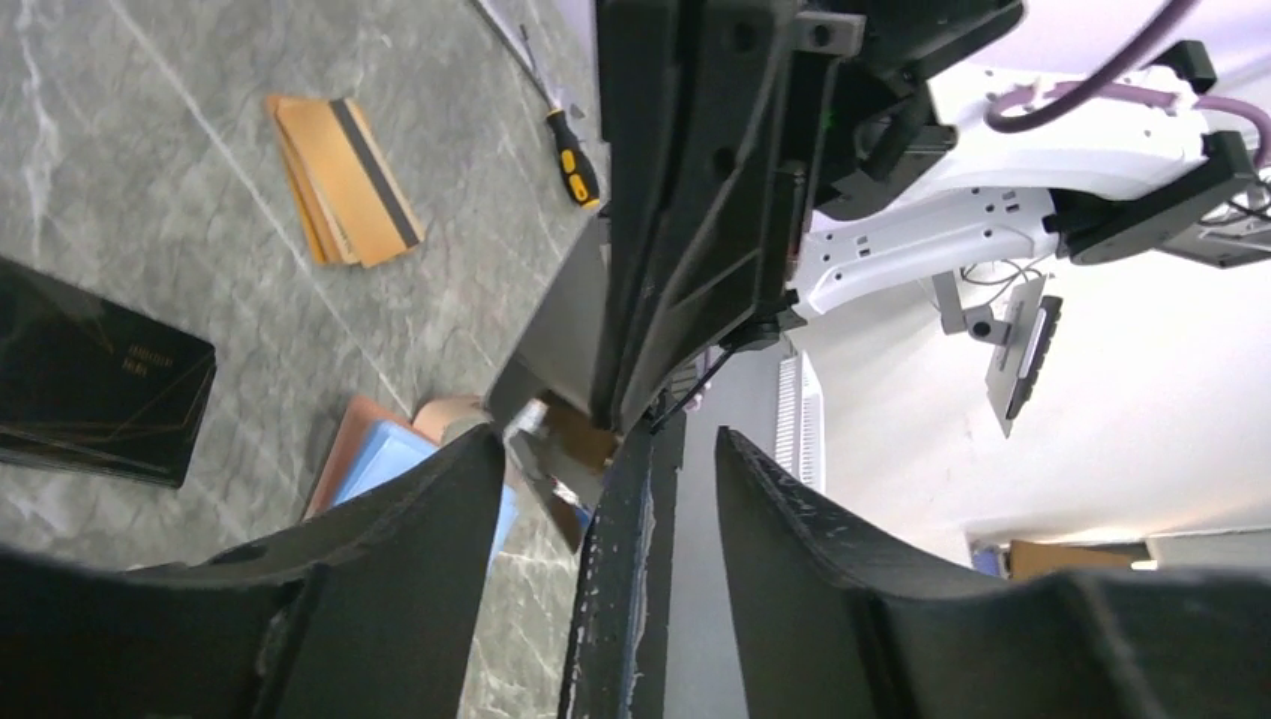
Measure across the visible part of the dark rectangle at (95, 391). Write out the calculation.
Physical span: about 6.0 cm
Edges: (84, 470), (109, 302)
Apparent span = sqrt((109 - 84)^2 + (470 - 302)^2) = 170 px
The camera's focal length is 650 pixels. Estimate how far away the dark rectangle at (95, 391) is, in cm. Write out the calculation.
Distance from the camera = focal length * physical span / apparent span = 650 * 6.0 / 170 = 22.9 cm
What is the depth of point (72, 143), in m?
0.238
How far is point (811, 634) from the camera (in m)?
0.071
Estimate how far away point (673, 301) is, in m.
0.192
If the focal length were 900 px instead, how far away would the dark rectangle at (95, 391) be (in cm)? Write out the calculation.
Distance from the camera = focal length * physical span / apparent span = 900 * 6.0 / 170 = 31.8 cm
